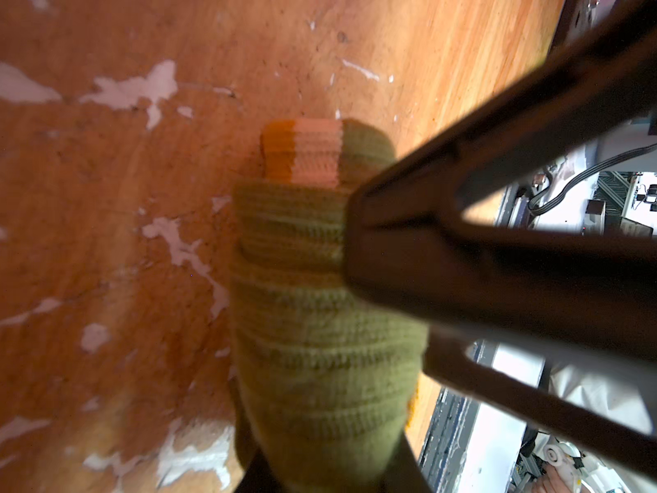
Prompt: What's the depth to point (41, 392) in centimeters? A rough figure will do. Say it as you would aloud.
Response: six centimetres

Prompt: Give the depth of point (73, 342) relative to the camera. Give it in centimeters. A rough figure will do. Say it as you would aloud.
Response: six centimetres

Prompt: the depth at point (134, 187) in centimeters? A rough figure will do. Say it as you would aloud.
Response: seven centimetres

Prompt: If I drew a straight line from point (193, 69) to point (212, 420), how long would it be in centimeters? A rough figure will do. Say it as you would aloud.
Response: ten centimetres

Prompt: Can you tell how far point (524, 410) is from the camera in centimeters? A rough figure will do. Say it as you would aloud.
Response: eight centimetres

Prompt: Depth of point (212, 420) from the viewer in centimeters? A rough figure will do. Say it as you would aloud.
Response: nine centimetres

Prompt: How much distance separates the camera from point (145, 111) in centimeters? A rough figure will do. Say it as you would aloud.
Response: six centimetres

